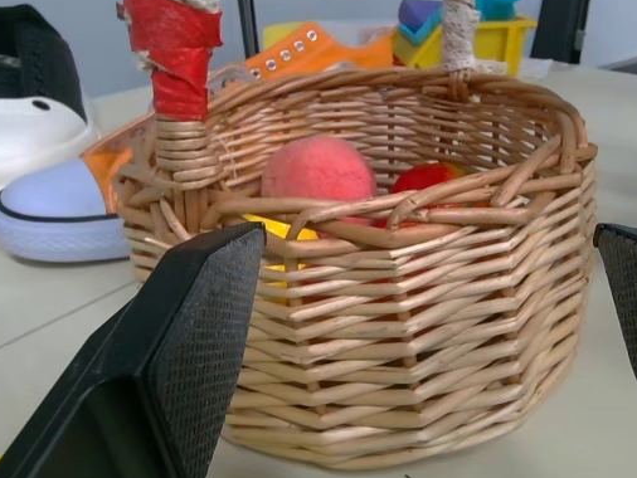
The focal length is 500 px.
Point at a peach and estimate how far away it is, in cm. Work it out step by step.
Position in the image: (317, 170)
Edge pixels: (266, 165), (370, 169)
Size in pixels = sqrt((370 - 266)^2 + (169 - 165)^2) = 104 px
Physical size: about 5.7 cm
Depth = focal length * physical size / size in pixels = 500 * 5.7 / 104 = 27.4 cm
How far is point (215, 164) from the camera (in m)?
0.137
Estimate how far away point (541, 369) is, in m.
0.176
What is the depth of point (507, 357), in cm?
16.1
